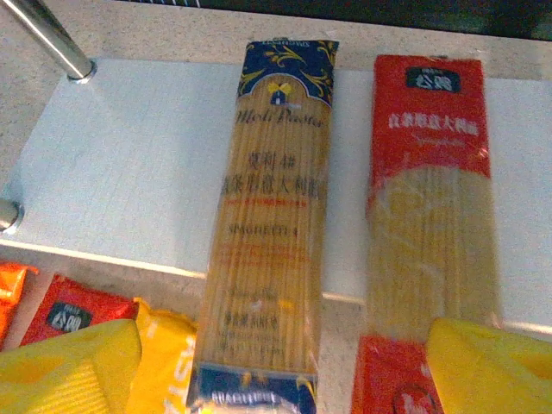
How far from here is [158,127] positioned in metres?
0.30

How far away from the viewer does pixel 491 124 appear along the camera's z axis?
0.26 metres

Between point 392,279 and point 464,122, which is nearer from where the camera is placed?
point 392,279

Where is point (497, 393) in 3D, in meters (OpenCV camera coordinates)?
(0.043, 0.036, 0.065)

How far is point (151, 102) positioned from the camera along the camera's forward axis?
310 mm

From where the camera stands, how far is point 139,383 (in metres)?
0.25

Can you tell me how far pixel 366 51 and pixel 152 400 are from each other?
0.41 m

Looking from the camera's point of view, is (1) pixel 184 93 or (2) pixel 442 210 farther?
(1) pixel 184 93

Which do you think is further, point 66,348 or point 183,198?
point 183,198

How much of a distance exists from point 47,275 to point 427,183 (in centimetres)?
34.7

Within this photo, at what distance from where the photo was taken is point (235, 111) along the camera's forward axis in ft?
0.87

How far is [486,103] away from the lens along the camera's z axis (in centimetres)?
27.0

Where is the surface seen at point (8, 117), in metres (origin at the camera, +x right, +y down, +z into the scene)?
(-0.333, -0.115, 0.414)

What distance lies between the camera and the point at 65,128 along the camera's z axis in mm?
311

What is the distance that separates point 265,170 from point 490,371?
0.615ft

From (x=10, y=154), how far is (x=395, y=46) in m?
0.47

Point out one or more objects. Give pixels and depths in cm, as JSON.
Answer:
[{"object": "blue pack", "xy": [272, 216], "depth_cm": 22.4}, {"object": "shelf", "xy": [129, 146], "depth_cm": 29.3}]

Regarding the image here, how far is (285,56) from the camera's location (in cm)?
27.4
